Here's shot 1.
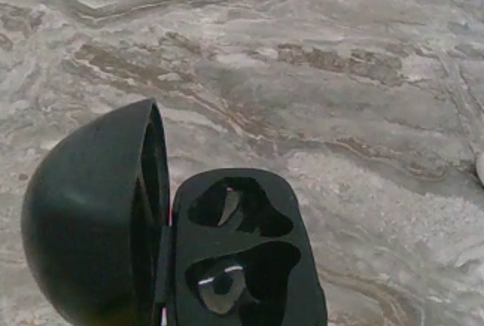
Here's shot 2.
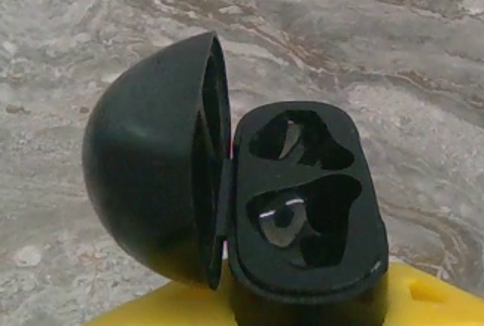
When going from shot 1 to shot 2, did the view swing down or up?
Down
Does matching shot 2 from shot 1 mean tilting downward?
Yes
